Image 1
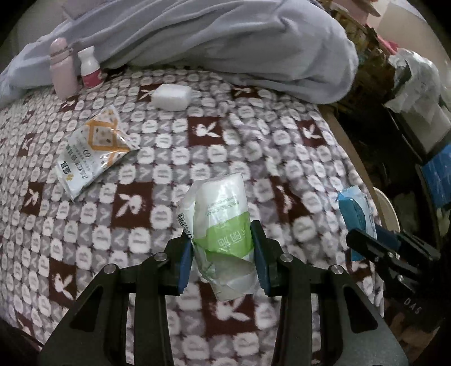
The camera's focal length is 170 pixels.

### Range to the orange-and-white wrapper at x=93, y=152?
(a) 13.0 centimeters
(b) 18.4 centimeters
b

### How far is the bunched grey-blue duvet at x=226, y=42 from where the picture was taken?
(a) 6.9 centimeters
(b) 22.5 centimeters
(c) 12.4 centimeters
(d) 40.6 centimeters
b

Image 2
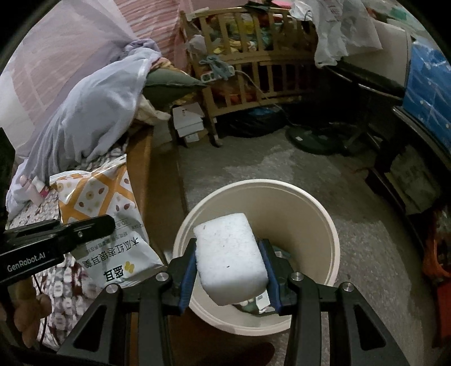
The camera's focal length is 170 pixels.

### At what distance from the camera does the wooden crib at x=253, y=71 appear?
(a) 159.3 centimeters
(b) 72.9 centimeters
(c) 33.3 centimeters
b

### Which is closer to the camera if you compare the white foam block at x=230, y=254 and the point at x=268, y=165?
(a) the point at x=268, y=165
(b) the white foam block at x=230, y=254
b

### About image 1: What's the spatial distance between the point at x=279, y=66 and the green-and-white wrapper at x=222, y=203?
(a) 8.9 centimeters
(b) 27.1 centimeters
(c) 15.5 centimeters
b

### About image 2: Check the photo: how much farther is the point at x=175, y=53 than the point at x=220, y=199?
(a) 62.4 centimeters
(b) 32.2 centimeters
a

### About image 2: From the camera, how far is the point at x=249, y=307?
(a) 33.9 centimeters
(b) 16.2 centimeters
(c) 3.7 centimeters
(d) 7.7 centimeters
a

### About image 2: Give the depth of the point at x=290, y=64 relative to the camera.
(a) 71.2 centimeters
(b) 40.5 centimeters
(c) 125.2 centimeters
a

